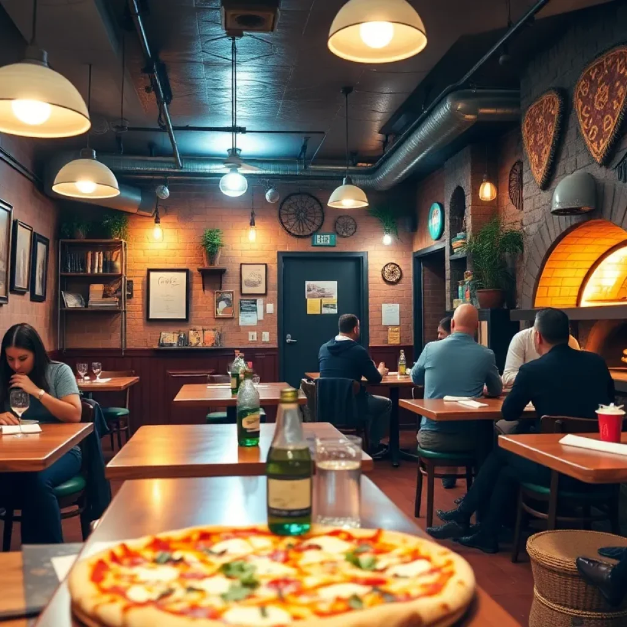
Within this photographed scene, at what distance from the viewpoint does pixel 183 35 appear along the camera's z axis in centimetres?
469

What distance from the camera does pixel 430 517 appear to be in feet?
13.4

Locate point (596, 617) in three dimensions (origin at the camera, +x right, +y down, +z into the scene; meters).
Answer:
(1.03, 1.10, 2.47)

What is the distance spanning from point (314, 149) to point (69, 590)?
717 centimetres

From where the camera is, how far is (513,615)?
285cm

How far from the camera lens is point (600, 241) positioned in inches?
202

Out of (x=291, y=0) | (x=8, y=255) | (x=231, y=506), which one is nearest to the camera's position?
(x=231, y=506)

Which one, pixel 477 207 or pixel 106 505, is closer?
pixel 106 505

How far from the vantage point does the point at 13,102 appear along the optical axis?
2598 millimetres

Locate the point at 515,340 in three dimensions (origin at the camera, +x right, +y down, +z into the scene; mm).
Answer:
(1410, 186, 4754)

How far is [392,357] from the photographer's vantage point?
8.66 meters

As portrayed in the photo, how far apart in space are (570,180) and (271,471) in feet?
12.4

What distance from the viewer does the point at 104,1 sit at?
13.6 ft

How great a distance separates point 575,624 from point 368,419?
322 cm

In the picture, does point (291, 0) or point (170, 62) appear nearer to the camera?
point (291, 0)

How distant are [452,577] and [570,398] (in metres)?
2.54

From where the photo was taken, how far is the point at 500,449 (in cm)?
367

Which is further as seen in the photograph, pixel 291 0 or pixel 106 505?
pixel 291 0

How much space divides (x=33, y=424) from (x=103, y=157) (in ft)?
16.4

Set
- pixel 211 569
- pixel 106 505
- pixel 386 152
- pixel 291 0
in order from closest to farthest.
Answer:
pixel 211 569, pixel 106 505, pixel 291 0, pixel 386 152

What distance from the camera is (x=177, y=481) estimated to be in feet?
5.98

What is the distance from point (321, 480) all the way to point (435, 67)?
4868mm

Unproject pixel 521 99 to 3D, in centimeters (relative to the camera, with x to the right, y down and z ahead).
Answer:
(167, -171, 544)
